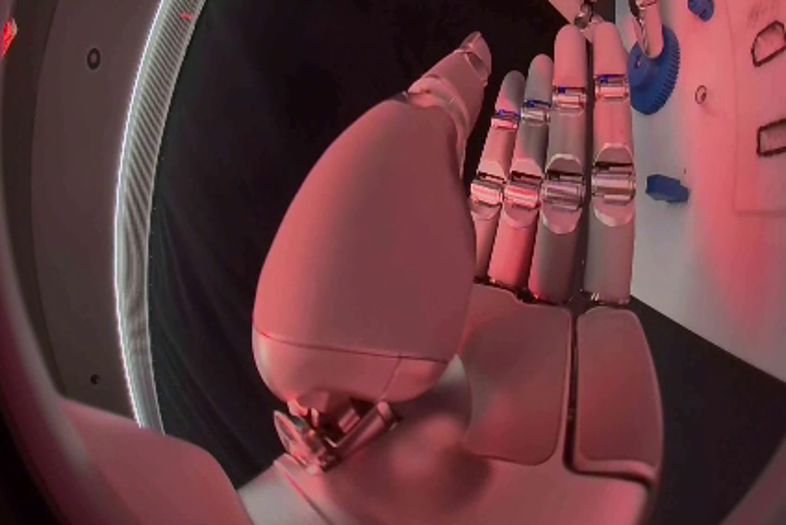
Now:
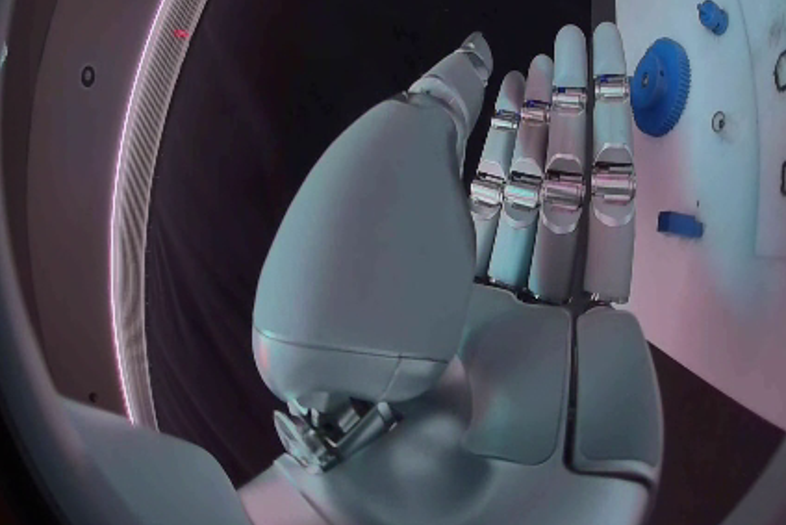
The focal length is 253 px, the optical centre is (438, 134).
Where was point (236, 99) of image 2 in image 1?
[242, 80]
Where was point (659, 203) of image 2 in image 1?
[647, 170]
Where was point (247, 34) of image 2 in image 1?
[254, 17]
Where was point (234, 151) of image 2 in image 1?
[240, 131]
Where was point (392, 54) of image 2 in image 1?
[398, 38]
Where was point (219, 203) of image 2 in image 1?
[225, 183]
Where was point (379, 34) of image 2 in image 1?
[385, 18]
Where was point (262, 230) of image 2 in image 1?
[267, 209]
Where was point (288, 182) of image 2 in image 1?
[294, 162]
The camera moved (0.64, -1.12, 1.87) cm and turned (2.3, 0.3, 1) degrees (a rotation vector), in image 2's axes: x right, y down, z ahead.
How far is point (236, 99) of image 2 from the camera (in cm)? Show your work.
Same point in image 1: (242, 80)
Lens distortion: too large to triangulate
Estimated depth ~ 69.6 cm
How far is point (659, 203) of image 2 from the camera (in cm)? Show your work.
Same point in image 1: (647, 170)
Lens distortion: too large to triangulate
Estimated depth ~ 14.0 cm
